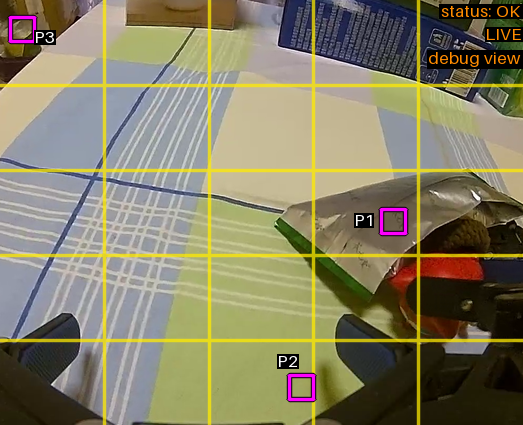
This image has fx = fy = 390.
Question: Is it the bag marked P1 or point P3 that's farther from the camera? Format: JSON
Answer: {"result": "point P3"}

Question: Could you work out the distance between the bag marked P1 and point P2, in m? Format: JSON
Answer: {"result_m": 0.105}

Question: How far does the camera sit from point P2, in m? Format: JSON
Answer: {"result_m": 0.176}

